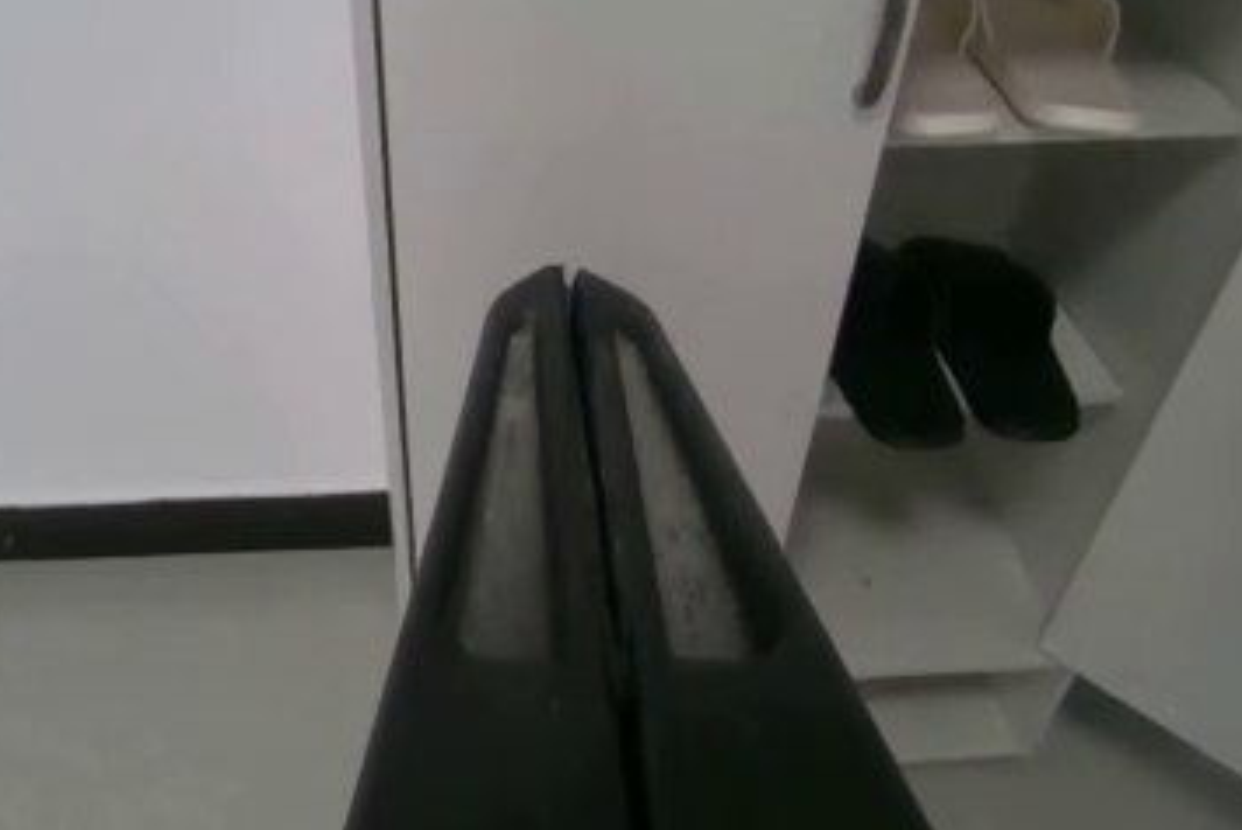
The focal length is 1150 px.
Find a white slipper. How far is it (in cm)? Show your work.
Pixel: (1044, 47)
Opposite edges: (970, 49), (1114, 49)
Size in the image = 1114 − 970 = 144 px
True size ≈ 7.8 cm
Depth = focal length × true size ÷ size in the image = 1150 × 7.8 ÷ 144 = 62.3 cm
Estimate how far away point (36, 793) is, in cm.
86.9
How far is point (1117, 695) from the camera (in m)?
0.758
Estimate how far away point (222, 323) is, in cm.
87.5
